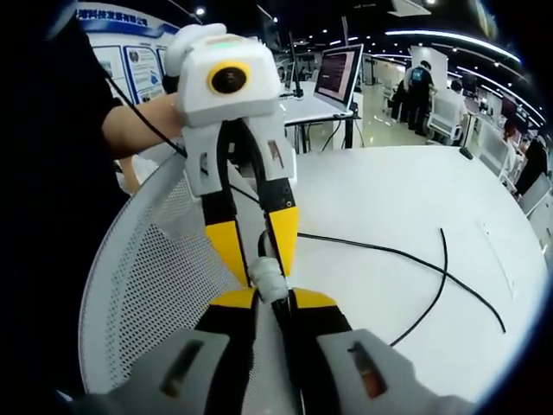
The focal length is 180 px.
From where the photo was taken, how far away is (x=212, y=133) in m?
0.13

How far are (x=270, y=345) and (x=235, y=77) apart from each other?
30.8cm

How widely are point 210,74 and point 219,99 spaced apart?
2.2 centimetres

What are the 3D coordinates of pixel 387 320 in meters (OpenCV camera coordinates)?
(0.178, 0.175, 0.213)

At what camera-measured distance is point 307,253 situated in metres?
0.33

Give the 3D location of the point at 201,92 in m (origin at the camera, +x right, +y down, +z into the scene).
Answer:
(-0.050, -0.080, 0.097)

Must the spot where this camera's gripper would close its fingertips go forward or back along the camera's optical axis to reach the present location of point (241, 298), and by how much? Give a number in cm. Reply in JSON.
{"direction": "back", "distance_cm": 3.0}

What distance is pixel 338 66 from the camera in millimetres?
496

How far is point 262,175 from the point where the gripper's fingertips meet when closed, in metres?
0.09

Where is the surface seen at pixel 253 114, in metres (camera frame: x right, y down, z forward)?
(-0.018, -0.077, 0.132)

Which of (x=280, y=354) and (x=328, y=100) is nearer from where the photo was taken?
(x=280, y=354)

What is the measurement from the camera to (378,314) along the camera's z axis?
0.23 meters

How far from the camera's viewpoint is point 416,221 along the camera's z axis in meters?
0.34

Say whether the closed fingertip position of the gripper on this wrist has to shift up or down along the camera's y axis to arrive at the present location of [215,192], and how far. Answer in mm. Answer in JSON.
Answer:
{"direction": "up", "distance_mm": 74}

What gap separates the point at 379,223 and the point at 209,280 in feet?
1.15

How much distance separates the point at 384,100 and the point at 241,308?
18.375 feet

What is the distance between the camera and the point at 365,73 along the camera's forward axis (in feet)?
14.01

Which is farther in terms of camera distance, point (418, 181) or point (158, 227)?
point (418, 181)

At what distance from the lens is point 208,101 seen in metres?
0.10

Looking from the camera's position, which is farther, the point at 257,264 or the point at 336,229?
the point at 336,229

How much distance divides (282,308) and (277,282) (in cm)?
1.8

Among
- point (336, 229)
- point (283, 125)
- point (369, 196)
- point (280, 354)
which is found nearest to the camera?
point (283, 125)

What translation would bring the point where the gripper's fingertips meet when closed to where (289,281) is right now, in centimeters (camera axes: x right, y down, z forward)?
(2.0, 6.0, 17.2)

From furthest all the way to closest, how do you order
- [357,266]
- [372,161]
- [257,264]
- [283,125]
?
[372,161] → [357,266] → [283,125] → [257,264]

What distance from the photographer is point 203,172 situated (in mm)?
124

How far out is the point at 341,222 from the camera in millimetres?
376

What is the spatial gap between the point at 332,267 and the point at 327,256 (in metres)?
0.03
